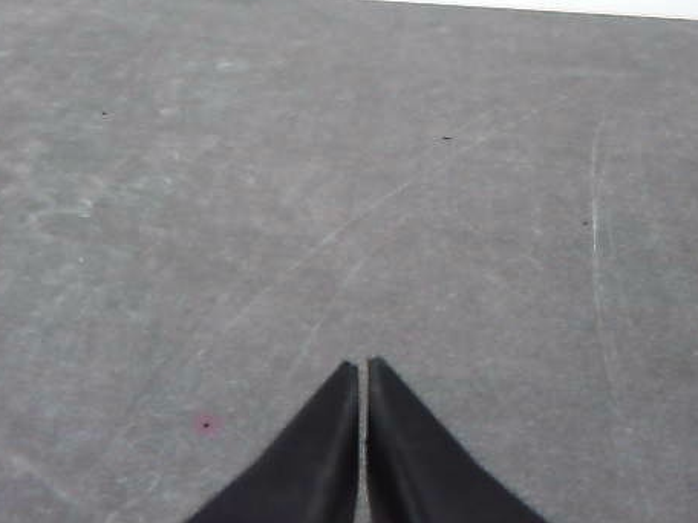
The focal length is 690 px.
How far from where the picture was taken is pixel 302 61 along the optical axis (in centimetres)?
53.9

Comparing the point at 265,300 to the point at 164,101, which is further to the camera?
the point at 164,101

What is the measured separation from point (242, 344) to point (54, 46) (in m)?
0.37

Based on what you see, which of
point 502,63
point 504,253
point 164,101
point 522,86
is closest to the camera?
point 504,253

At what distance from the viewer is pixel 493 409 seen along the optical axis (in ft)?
0.88

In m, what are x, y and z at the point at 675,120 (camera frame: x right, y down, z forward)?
(0.229, -0.099, 0.478)

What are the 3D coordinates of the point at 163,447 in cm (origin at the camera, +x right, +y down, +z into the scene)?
(-6.5, 6.5, 24.9)

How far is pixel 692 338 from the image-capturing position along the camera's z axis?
0.30m

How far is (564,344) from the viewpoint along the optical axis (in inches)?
11.66

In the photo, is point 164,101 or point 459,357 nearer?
point 459,357

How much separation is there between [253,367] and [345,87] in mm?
283

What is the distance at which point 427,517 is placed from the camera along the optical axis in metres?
0.08

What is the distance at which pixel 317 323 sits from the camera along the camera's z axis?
11.85 inches

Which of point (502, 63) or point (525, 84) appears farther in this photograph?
point (502, 63)

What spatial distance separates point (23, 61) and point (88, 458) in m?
0.38

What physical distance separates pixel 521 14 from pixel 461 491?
0.65 meters

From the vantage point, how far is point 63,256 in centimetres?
33.2

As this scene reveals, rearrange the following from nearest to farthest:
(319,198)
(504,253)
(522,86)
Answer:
(504,253) → (319,198) → (522,86)

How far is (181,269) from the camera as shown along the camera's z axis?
328 mm

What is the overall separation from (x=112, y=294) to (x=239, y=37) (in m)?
0.34

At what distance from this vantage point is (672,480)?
244mm

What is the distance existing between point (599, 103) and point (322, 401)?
0.45 m

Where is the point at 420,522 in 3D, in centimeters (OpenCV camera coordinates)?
(0.8, 2.8, 7.6)
